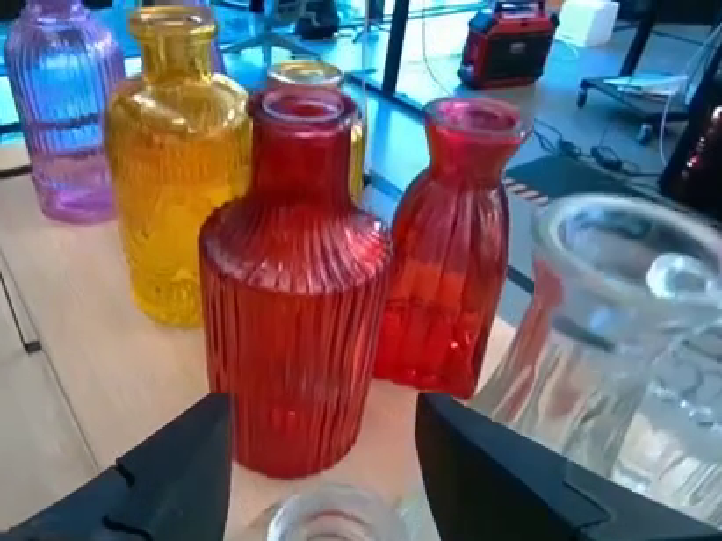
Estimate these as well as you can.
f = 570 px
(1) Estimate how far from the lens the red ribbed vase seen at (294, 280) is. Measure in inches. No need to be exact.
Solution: 6
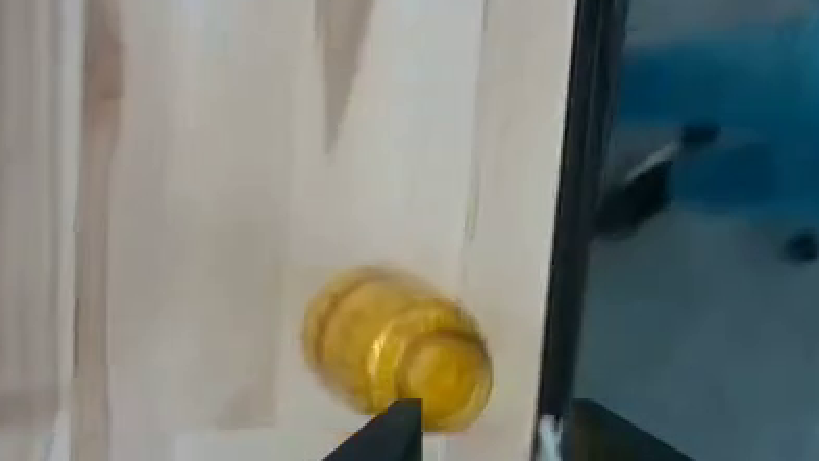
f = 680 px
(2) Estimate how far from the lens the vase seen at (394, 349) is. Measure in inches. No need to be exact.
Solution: 10
